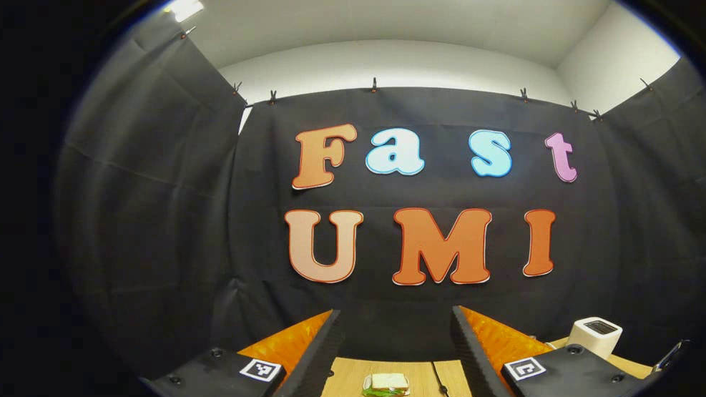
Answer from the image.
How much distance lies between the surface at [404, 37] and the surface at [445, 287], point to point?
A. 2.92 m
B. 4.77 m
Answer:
A. 2.92 m
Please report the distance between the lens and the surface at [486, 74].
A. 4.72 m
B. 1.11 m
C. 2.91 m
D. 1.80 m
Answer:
D. 1.80 m
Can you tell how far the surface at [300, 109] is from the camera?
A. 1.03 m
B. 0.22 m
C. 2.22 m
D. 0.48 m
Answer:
A. 1.03 m
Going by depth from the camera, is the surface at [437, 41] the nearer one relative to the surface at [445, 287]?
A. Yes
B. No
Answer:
B. No
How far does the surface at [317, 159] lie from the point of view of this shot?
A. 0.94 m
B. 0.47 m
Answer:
A. 0.94 m
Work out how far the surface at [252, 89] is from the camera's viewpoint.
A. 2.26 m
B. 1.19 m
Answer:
A. 2.26 m
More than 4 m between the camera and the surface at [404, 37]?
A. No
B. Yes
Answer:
A. No
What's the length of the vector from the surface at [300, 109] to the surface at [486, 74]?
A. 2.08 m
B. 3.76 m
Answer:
A. 2.08 m
